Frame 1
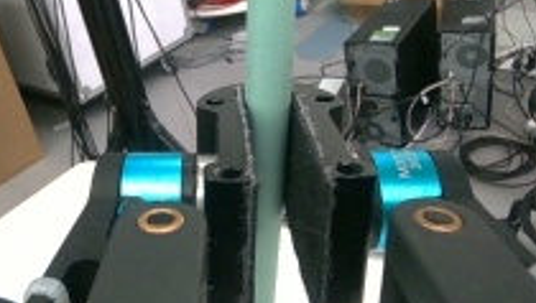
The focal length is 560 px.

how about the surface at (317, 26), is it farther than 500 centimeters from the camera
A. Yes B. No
B
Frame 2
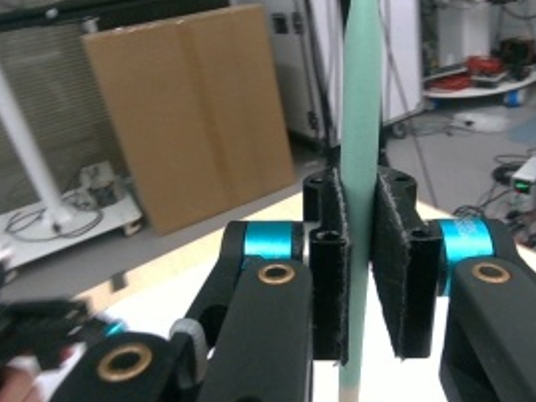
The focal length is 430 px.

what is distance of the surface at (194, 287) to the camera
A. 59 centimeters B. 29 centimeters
A
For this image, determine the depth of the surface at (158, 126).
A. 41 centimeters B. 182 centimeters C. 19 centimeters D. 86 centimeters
B
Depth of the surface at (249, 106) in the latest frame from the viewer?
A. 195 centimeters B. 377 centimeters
A
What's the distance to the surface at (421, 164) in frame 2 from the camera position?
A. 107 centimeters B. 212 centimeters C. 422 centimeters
B
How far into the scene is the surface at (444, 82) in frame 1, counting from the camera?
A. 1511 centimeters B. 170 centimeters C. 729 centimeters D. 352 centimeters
B
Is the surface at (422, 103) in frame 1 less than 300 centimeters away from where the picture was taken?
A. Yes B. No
A
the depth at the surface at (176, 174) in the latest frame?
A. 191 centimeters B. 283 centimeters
A
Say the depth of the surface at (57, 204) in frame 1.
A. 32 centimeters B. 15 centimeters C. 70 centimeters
C
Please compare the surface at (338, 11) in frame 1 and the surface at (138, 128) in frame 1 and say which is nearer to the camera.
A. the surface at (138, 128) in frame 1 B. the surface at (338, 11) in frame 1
A
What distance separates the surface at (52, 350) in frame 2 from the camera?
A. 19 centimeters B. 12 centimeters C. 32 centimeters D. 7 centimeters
C
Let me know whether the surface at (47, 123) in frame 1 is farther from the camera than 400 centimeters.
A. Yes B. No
B
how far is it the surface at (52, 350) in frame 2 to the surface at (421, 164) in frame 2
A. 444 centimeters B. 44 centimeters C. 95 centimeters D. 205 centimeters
D
